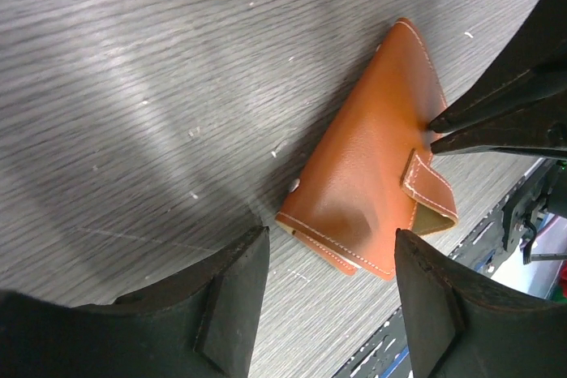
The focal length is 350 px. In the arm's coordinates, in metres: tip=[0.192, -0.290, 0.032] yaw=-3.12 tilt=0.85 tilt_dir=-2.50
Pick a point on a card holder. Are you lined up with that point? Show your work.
Card holder: at (372, 191)
Going straight down, the gripper lands at: (329, 233)
Gap right in the picture ≈ 0.024 m
Gap up in the picture ≈ 0.012 m
Picture right, in the arm's axes = (cos(yaw), sin(yaw)) = (cos(-3.12), sin(-3.12)) = (-1.000, -0.022)
Picture up, in the arm's axes = (-sin(yaw), cos(yaw)) = (0.022, -1.000)
Move = gap right × picture right + gap up × picture up = 0.024 × (-1.000, -0.022) + 0.012 × (0.022, -1.000) = (-0.024, -0.013) m
Target = tip + move = (0.192, -0.290) + (-0.024, -0.013) = (0.168, -0.303) m
Length of the move = √((-0.024)² + (-0.013)²) = 0.027 m
Lined up (within 0.02 m)? 0.027 ≥ 0.02, so no
